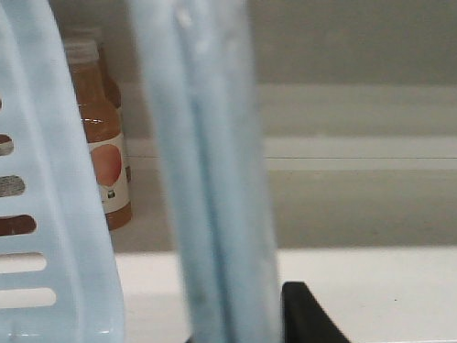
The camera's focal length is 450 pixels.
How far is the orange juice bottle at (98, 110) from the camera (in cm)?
47.3
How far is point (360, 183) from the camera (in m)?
0.62
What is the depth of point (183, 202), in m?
0.06
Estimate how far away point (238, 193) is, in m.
0.06
